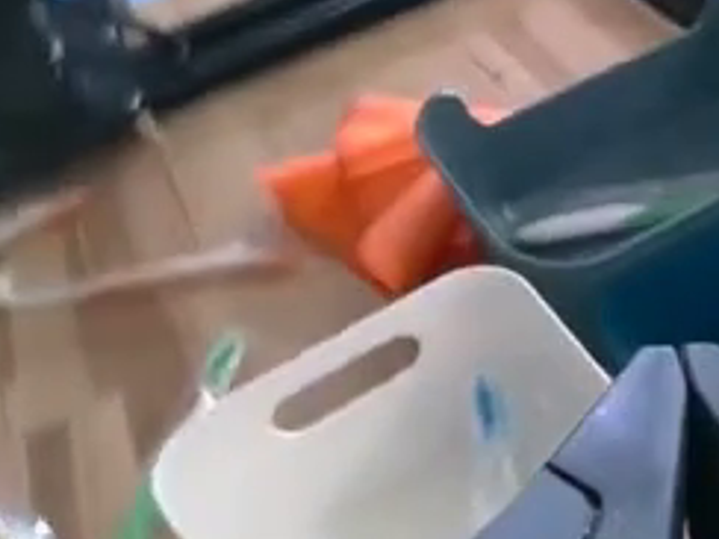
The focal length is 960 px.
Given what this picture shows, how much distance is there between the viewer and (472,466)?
37.9 centimetres

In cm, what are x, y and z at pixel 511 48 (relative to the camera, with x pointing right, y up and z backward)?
(9.5, 13.9, -59.0)

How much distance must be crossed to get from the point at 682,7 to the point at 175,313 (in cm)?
33.8

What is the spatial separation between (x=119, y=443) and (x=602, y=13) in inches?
14.60

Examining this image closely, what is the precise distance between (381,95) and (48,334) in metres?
0.225

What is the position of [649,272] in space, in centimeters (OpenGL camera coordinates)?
(10.7, -0.2, -34.1)

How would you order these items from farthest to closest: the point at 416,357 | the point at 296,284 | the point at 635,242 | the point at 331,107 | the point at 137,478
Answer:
the point at 331,107 → the point at 296,284 → the point at 137,478 → the point at 416,357 → the point at 635,242

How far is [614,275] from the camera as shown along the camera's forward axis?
337 millimetres

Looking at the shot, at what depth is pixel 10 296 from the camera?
559mm

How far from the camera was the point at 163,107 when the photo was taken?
2.142 ft

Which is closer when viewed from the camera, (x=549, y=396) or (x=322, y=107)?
(x=549, y=396)

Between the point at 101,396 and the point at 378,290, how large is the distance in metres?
0.135

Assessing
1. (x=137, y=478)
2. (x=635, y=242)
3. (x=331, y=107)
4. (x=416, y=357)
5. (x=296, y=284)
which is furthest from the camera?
(x=331, y=107)

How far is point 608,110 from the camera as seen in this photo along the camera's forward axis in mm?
467

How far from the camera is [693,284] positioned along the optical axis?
35.3 centimetres

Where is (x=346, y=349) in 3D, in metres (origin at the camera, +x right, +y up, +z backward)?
(-0.003, -0.029, -0.361)

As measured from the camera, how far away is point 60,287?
556 mm

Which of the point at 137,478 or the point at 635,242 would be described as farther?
the point at 137,478

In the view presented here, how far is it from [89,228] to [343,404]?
261mm

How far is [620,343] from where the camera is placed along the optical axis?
347mm

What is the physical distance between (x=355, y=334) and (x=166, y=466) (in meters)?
0.075

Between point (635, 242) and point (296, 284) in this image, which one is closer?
point (635, 242)

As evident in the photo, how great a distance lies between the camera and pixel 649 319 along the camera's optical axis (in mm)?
355
